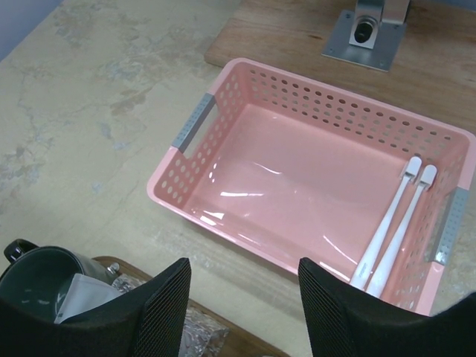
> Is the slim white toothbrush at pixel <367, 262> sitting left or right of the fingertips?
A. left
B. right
B
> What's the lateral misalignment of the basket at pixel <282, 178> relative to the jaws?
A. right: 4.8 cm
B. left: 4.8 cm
A
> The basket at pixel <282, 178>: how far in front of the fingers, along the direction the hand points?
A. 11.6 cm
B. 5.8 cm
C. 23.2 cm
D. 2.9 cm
C
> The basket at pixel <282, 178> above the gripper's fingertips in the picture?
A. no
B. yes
B
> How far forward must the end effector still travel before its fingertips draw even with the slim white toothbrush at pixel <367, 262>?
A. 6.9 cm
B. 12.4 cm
B
